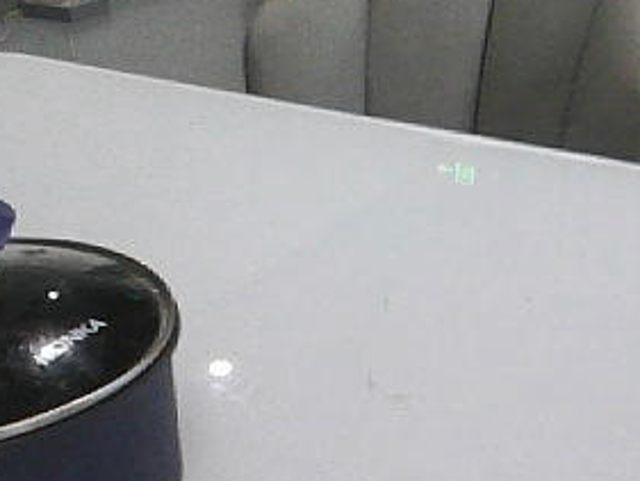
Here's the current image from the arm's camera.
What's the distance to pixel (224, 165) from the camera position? 90.4 cm.
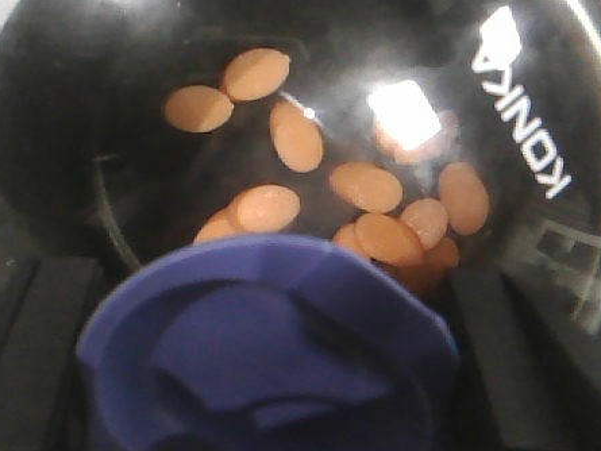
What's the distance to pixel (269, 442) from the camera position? 9.9 cm.
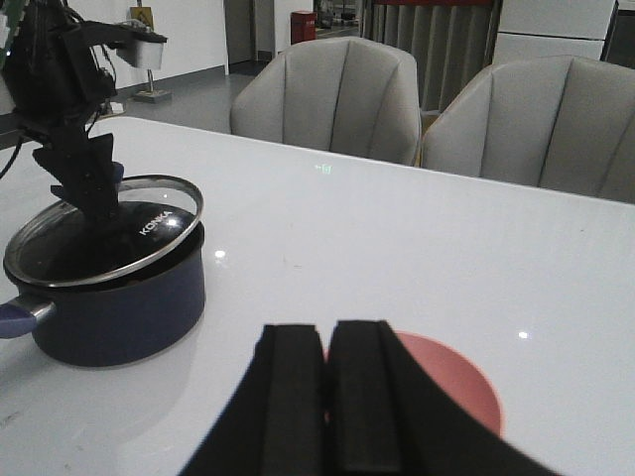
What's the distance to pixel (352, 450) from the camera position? 7.8 cm.
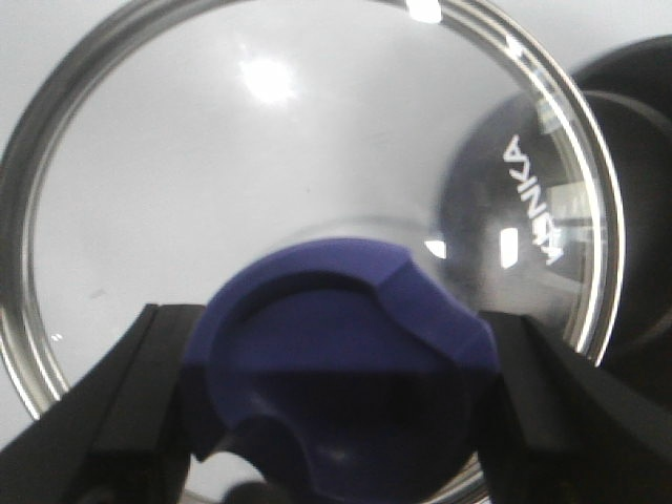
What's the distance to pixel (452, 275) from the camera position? 27.2 cm.
